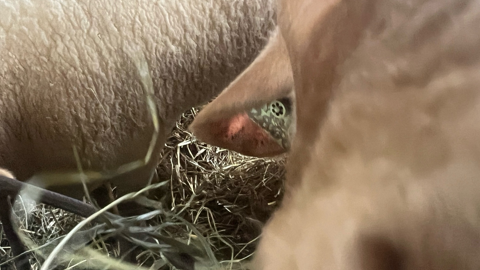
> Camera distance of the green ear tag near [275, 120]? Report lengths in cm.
40.2
